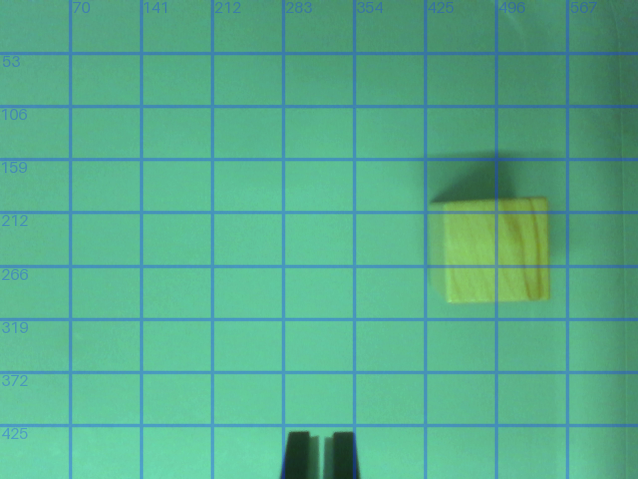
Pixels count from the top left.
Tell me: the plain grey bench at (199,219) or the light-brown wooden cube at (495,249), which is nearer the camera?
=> That's the light-brown wooden cube.
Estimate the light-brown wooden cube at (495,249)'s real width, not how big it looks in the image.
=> About 52 millimetres.
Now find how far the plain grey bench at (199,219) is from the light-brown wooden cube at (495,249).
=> Just about 144 millimetres.
